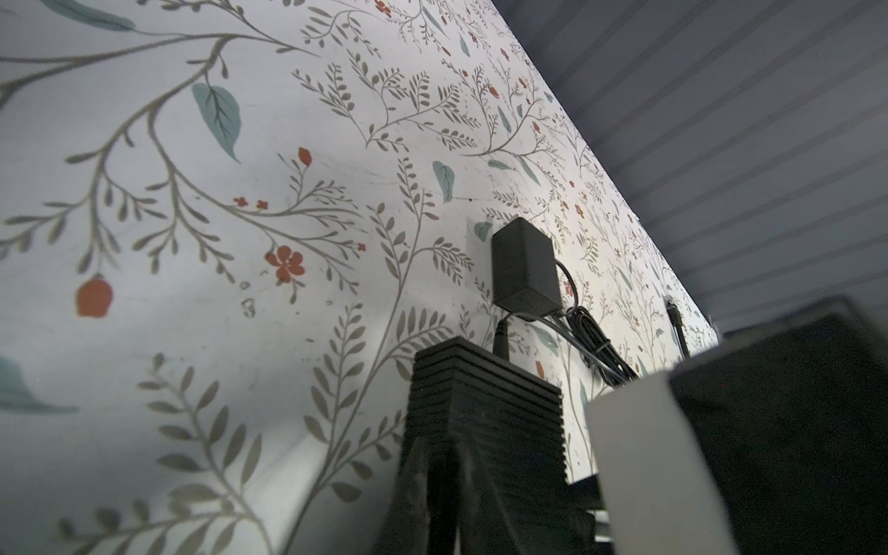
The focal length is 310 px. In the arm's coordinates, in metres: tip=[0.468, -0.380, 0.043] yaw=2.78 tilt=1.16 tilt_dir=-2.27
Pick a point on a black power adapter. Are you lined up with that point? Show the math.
Black power adapter: pixel (523, 269)
Going straight down, the gripper lands at: (441, 457)
Gap right in the image ≈ 0.057 m
Gap up in the image ≈ 0.089 m
Image right, in the arm's axes = (cos(yaw), sin(yaw)) = (cos(2.78), sin(2.78)) = (-0.935, 0.354)
Image up, in the arm's axes = (-sin(yaw), cos(yaw)) = (-0.354, -0.935)
Move = gap right × image right + gap up × image up = 0.057 × (-0.935, 0.354) + 0.089 × (-0.354, -0.935) = (-0.085, -0.063) m
New position = tip + move = (0.468, -0.380) + (-0.085, -0.063) = (0.383, -0.443) m
Length of the move = √((-0.085)² + (-0.063)²) = 0.106 m
Lined up (within 0.02 m)? 0.106 ≥ 0.02, so no
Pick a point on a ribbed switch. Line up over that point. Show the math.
Ribbed switch: pixel (486, 408)
Going straight down, the gripper lands at: (441, 457)
Gap right in the image ≈ 0.020 m
Gap up in the image ≈ 0.016 m
Image right, in the arm's axes = (cos(yaw), sin(yaw)) = (cos(2.78), sin(2.78)) = (-0.935, 0.354)
Image up, in the arm's axes = (-sin(yaw), cos(yaw)) = (-0.354, -0.935)
Move = gap right × image right + gap up × image up = 0.020 × (-0.935, 0.354) + 0.016 × (-0.354, -0.935) = (-0.024, -0.008) m
New position = tip + move = (0.468, -0.380) + (-0.024, -0.008) = (0.444, -0.388) m
Length of the move = √((-0.024)² + (-0.008)²) = 0.025 m
Lined up to begin with (within 0.02 m)? 0.025 ≥ 0.02, so no
